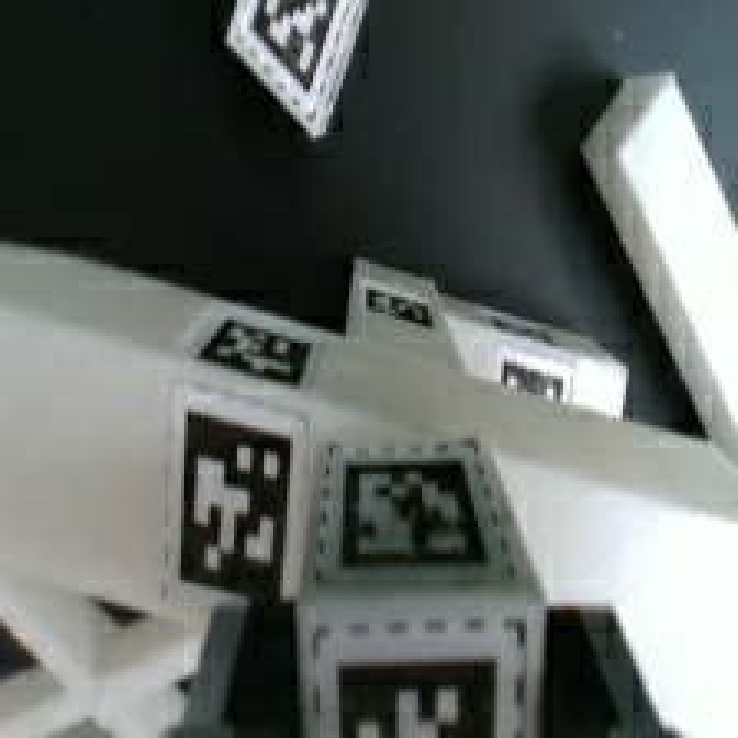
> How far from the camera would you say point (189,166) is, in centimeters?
19.0 centimeters
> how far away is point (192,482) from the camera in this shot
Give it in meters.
0.099 meters
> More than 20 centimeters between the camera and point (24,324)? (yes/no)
no
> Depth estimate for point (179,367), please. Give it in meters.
0.096 meters
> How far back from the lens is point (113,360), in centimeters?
9.6 centimeters
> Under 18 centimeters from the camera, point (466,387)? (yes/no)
yes
